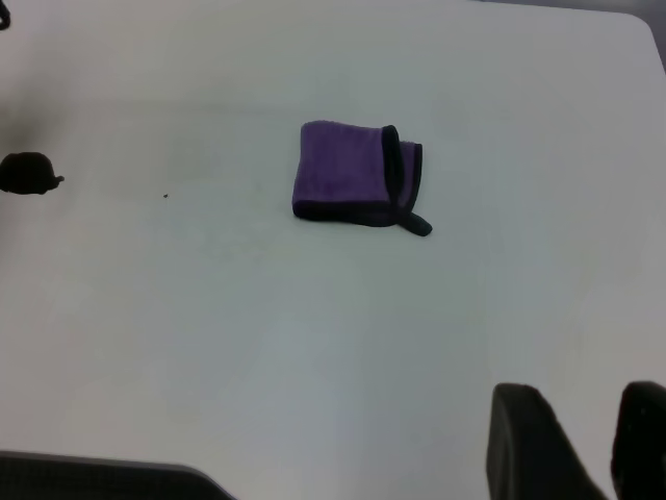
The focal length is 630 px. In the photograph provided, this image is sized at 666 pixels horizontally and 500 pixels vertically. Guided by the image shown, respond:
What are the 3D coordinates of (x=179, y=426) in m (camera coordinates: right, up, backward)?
(-0.110, -0.128, -0.475)

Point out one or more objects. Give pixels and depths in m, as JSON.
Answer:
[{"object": "glossy black-brown stain", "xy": [29, 172], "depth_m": 0.604}]

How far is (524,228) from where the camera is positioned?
1.912 ft

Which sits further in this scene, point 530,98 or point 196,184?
point 530,98

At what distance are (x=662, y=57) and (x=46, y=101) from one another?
67.8 centimetres

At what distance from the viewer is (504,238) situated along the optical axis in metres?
0.576

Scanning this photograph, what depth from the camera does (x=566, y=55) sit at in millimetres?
714

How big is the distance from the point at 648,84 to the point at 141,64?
550 millimetres

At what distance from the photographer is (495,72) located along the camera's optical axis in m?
0.697

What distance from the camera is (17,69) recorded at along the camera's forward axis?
2.232 feet

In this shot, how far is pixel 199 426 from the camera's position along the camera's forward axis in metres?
0.475

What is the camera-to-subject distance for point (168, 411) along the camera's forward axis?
1.577ft

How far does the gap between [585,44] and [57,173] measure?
584 mm

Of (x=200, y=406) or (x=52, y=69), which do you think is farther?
(x=52, y=69)

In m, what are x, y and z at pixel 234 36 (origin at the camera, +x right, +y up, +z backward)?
(-0.104, 0.246, -0.718)

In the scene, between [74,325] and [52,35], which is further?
[52,35]

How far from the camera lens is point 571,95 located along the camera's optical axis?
0.679 meters

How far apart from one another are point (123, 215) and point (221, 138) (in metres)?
0.126
